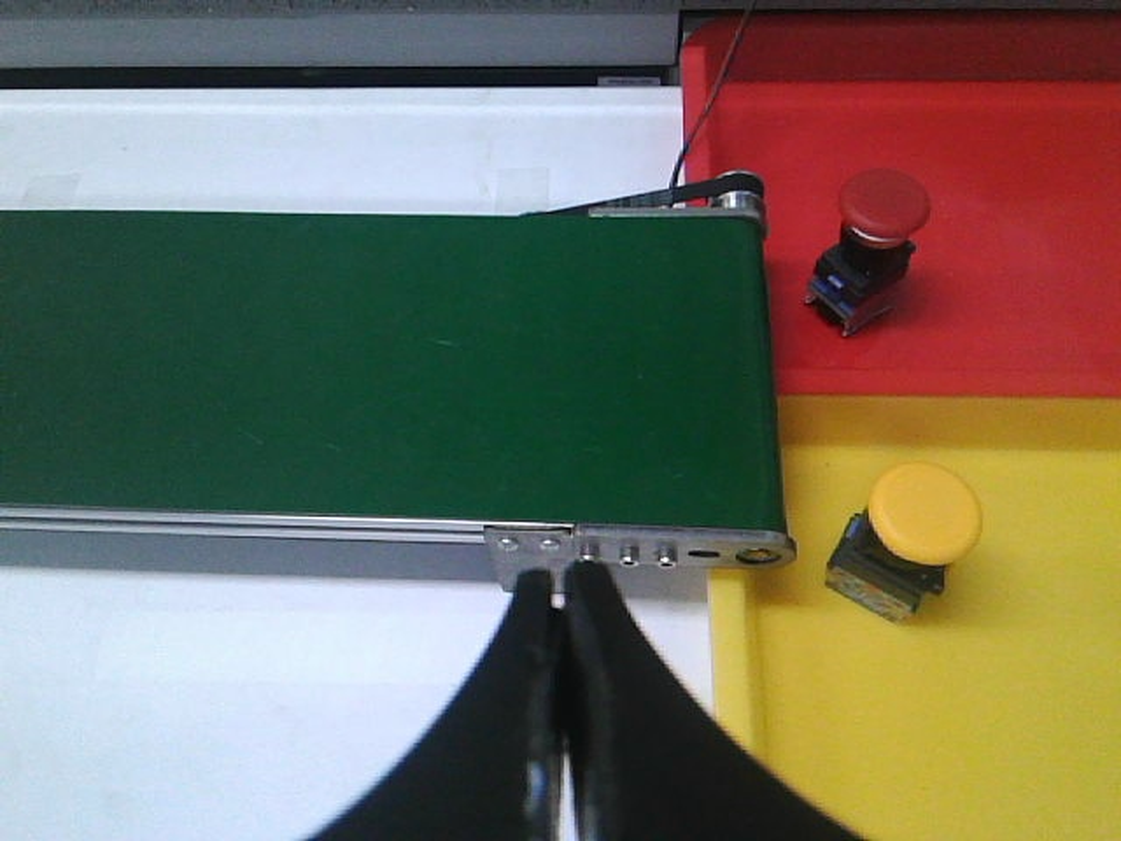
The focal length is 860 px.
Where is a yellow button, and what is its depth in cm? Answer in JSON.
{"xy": [923, 512], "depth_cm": 30.2}
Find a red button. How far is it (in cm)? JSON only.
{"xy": [885, 205], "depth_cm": 37.1}
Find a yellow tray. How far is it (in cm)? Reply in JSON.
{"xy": [964, 722], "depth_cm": 33.8}
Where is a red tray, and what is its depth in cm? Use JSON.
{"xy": [994, 106], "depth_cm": 50.4}
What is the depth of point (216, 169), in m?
0.517
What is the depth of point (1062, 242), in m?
0.453
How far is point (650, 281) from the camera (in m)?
0.369
